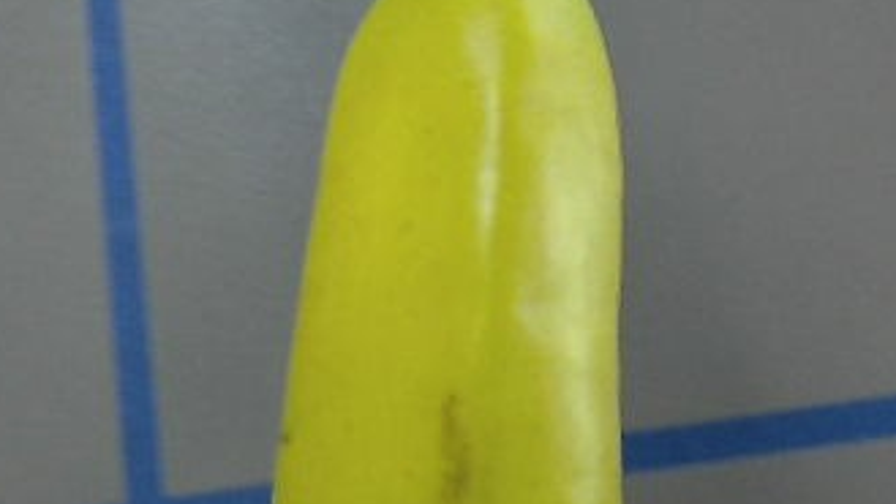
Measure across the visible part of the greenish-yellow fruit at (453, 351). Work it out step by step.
Physical span ≈ 4.0 cm
Endpoints: (293, 357), (617, 346)
Span in pixels = √((617 - 293)² + (357 - 346)²) = 324 px
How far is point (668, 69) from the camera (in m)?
0.36
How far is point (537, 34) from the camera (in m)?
0.15
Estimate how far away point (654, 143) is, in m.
0.35
